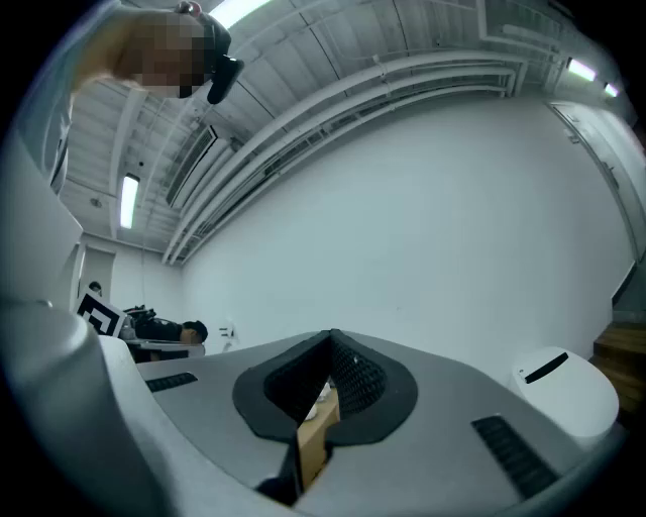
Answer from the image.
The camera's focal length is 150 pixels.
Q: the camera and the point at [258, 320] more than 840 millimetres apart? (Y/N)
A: Y.
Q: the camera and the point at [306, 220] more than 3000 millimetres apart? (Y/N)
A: N.
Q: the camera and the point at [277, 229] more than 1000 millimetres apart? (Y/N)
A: Y.
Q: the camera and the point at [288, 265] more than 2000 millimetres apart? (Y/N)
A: N.
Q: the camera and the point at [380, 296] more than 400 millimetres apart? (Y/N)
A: Y.
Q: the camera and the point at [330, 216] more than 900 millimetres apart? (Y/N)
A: Y.
